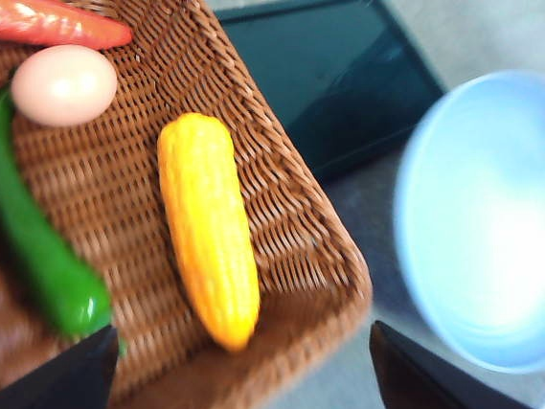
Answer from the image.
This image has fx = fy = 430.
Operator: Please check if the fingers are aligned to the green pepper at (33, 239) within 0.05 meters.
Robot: No.
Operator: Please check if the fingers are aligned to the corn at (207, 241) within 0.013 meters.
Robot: No.
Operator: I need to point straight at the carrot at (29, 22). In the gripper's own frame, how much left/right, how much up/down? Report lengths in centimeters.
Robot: 12.6 centimeters left; 9.5 centimeters up.
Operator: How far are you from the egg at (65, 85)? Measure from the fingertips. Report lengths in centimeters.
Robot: 19.7 centimeters.
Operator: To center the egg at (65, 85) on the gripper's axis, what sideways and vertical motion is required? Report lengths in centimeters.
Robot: 10.3 centimeters left; 6.1 centimeters up.
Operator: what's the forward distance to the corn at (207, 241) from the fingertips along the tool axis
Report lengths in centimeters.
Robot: 11.4 centimeters.
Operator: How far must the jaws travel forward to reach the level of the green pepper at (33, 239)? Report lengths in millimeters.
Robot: 93 millimeters.
